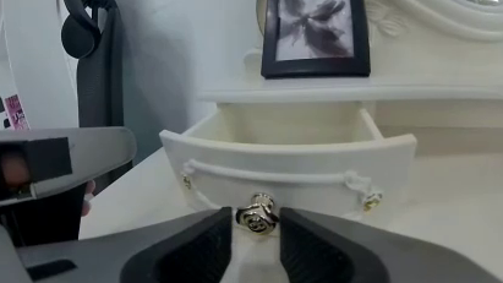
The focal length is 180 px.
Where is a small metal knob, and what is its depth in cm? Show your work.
Location: (257, 217)
Endpoints: (250, 229), (268, 197)
Size in pixels = √((268 - 250)² + (229 - 197)²) = 37 px
True size ≈ 1.8 cm
Depth = focal length · true size / size in pixels = 180 · 1.8 / 37 = 8.8 cm
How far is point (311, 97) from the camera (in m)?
0.15
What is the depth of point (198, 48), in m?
0.35
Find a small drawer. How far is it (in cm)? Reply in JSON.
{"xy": [324, 158], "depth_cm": 8.1}
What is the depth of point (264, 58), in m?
0.20
